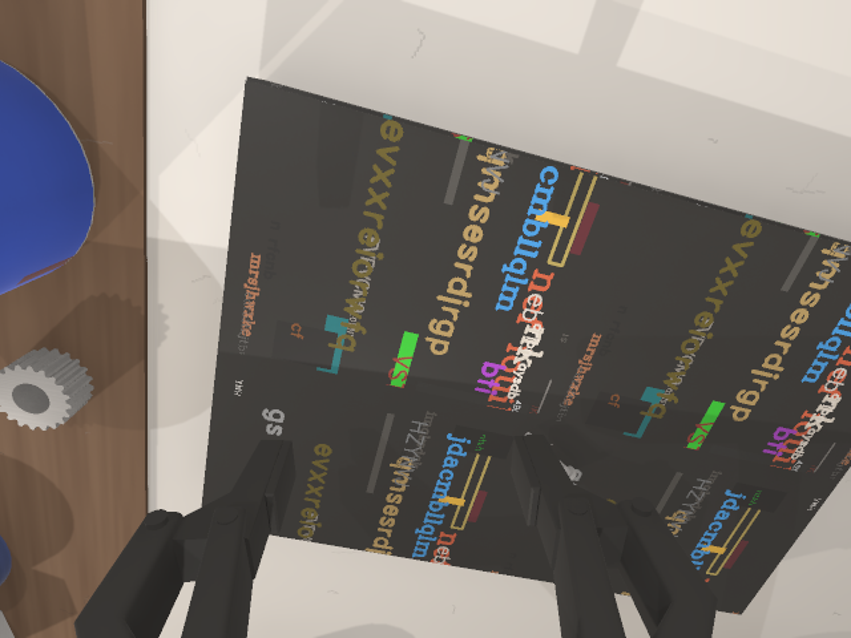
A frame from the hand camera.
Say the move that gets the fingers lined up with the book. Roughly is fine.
Jog 4cm to the right and 2cm up.
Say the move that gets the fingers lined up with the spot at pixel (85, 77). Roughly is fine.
Jog 10cm to the left and 10cm up.
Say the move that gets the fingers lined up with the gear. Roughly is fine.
Jog 13cm to the left and 0cm up.
